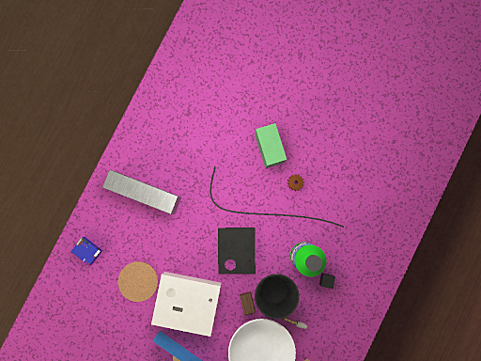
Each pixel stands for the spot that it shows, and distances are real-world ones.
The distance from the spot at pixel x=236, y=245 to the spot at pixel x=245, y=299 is 0.114m.
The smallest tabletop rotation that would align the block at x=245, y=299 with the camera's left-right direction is 76 deg.
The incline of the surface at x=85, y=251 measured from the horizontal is 0 deg.
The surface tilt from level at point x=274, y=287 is 0 deg.
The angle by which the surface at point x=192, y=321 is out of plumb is 90 deg.
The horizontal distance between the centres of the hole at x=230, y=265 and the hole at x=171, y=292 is 0.132m.
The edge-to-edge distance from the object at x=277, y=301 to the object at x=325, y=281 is 0.062m.
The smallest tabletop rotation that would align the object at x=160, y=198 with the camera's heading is 67 deg.
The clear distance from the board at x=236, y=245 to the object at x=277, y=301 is 0.021m.
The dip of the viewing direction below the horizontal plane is 86 deg.
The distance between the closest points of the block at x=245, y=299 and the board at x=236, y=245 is 0.038m.
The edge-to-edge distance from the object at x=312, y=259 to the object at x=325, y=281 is 0.020m.
